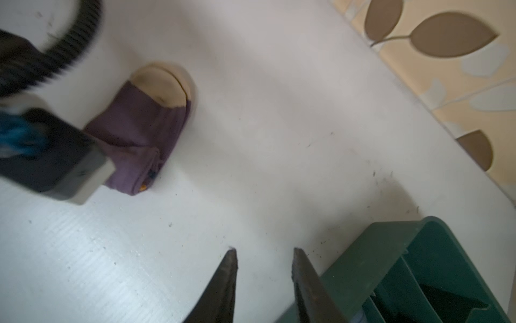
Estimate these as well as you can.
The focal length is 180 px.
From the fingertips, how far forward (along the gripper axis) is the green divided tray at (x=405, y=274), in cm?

6.5 cm

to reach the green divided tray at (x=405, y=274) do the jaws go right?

yes

